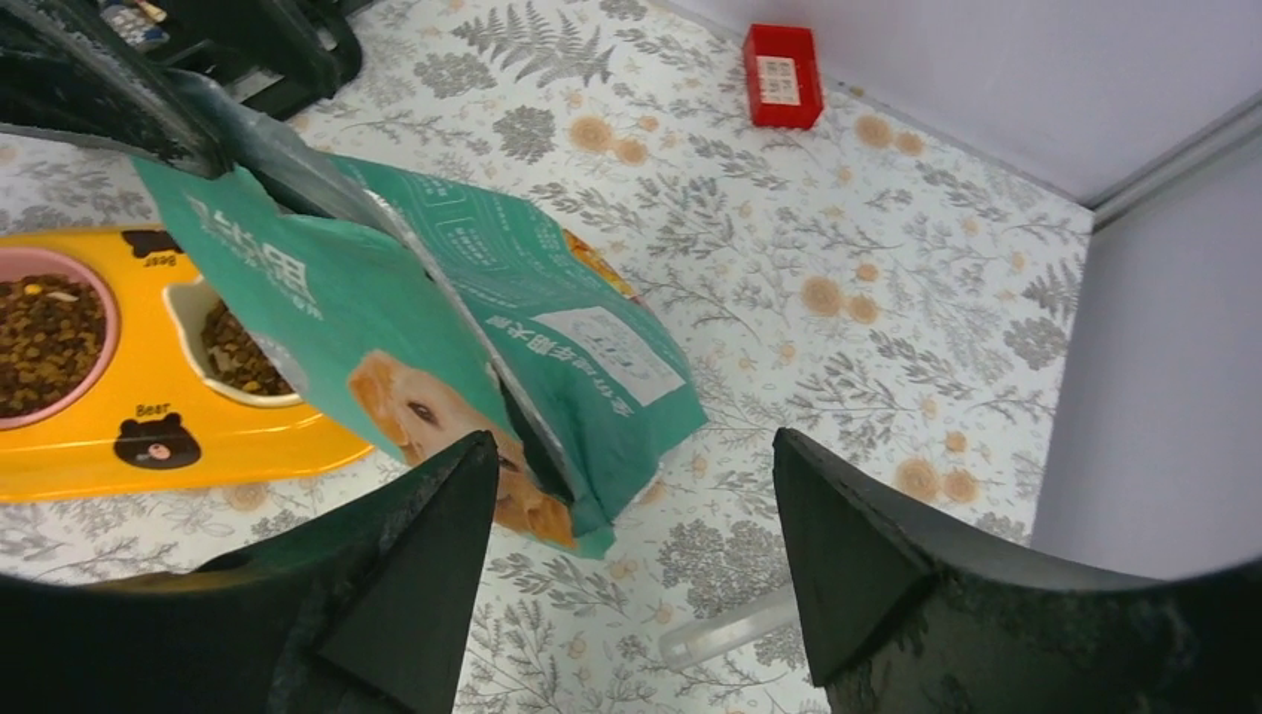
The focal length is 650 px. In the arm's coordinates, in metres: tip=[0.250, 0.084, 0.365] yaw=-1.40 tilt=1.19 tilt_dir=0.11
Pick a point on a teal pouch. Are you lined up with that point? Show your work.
Teal pouch: at (462, 327)
Going straight down, the gripper lands at: (606, 481)
Offset right in the image ≈ -0.046 m
Offset up in the image ≈ 0.040 m
Image right, in the arm's axes = (cos(yaw), sin(yaw)) = (cos(-1.40), sin(-1.40)) = (0.170, -0.985)
Image up, in the arm's axes = (-sin(yaw), cos(yaw)) = (0.985, 0.170)
Move = offset right · image right + offset up · image up = -0.046 · (0.170, -0.985) + 0.040 · (0.985, 0.170) = (0.032, 0.052) m
New position = tip + move = (0.250, 0.084) + (0.032, 0.052) = (0.282, 0.136) m
Distance to move = √(0.032² + 0.052²) = 0.061 m
Lined up (within 0.02 m)? 0.061 ≥ 0.02, so no
